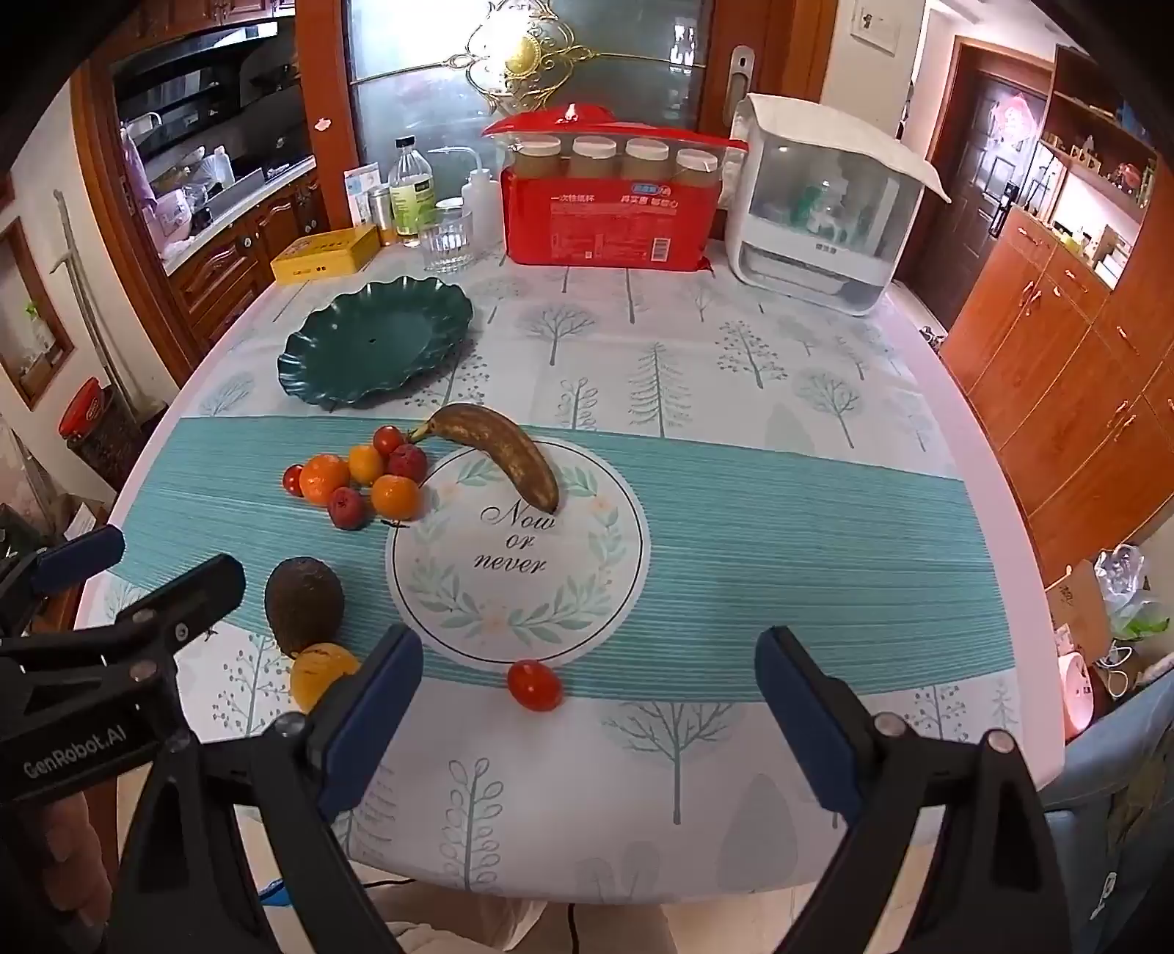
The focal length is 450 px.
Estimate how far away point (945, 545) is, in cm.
35.0
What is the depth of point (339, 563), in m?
0.318
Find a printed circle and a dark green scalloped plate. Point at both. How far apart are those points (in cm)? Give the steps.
Printed circle: at (495, 581), depth: about 31.9 cm
Dark green scalloped plate: at (385, 332), depth: about 47.4 cm
Difference in the image plane: about 31.8 cm
Depth difference = 47.4 - 31.9 = 15.5 cm
Distance = sqrt(difference in the image plane^2 + depth difference^2) = sqrt(31.8^2 + 15.5^2) = 35.4 cm
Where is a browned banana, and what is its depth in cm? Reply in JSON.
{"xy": [470, 425], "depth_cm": 36.1}
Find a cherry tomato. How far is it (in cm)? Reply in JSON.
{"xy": [536, 687], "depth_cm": 25.5}
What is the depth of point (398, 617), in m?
0.299
